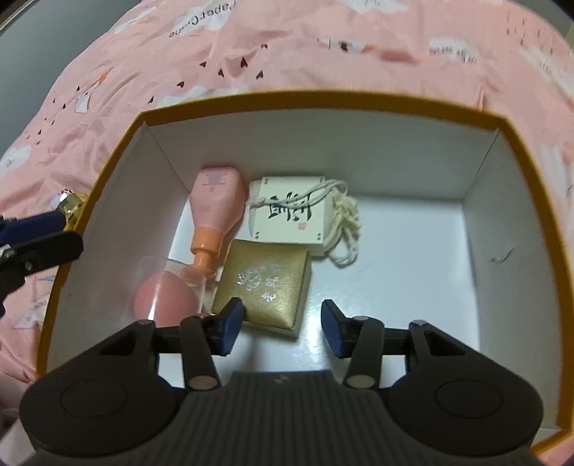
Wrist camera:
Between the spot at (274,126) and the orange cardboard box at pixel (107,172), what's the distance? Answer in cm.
13.0cm.
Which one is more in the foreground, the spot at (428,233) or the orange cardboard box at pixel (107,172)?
The orange cardboard box at pixel (107,172).
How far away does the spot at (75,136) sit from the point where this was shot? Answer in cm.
34.8cm.
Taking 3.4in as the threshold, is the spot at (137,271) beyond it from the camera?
Yes.
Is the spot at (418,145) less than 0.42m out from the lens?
Yes.
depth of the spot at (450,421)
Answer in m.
0.039m.
